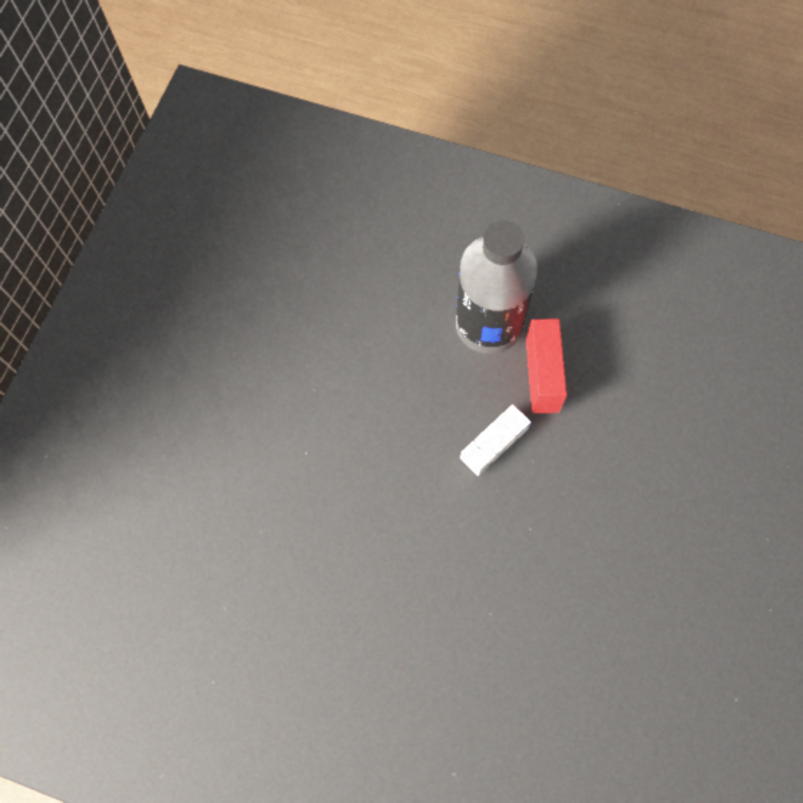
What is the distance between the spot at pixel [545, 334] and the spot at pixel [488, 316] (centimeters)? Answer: 6
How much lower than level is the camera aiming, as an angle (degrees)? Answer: 70
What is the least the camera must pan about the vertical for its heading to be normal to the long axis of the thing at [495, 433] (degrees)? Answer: 43
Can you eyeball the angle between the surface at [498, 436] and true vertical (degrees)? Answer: 89
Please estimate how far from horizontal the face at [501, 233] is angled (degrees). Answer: 0
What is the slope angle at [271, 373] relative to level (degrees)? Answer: 0
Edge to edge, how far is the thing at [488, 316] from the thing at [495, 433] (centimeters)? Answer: 5
